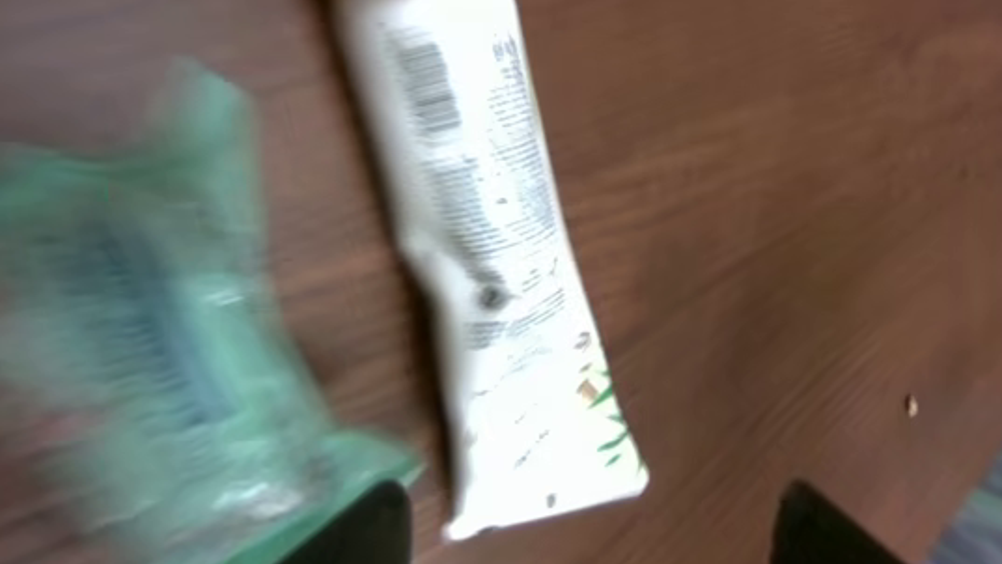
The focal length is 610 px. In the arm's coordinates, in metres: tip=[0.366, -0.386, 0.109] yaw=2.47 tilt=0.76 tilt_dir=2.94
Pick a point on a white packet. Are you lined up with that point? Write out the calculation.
White packet: at (547, 458)
Going straight down, the gripper lands at: (326, 365)
Error right in the picture ≈ 0.064 m
Error up in the picture ≈ -0.037 m
Picture right, in the arm's axes = (cos(yaw), sin(yaw)) = (cos(2.47), sin(2.47)) = (-0.783, 0.622)
Picture up, in the arm's axes = (-sin(yaw), cos(yaw)) = (-0.622, -0.783)
Move = error right × picture right + error up × picture up = 0.064 × (-0.783, 0.622) + (-0.037) × (-0.622, -0.783) = (-0.027, 0.069) m
New position = tip + move = (0.366, -0.386) + (-0.027, 0.069) = (0.339, -0.317) m
Distance to move = √((-0.027)² + 0.069²) = 0.074 m
Lined up (within 0.02 m)? 0.074 ≥ 0.02, so no
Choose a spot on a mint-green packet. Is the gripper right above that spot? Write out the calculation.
Mint-green packet: at (206, 467)
Going straight down, the gripper lands at: (326, 365)
Error right in the picture ≈ -0.039 m
Error up in the picture ≈ -0.008 m
Picture right, in the arm's axes = (cos(yaw), sin(yaw)) = (cos(2.47), sin(2.47)) = (-0.783, 0.622)
Picture up, in the arm's axes = (-sin(yaw), cos(yaw)) = (-0.622, -0.783)
Move = error right × picture right + error up × picture up = -0.039 × (-0.783, 0.622) + (-0.008) × (-0.622, -0.783) = (0.036, -0.018) m
New position = tip + move = (0.366, -0.386) + (0.036, -0.018) = (0.402, -0.404) m
Distance to move = √(0.036² + (-0.018)²) = 0.040 m
Lined up (within 0.02 m)? 0.040 ≥ 0.02, so no
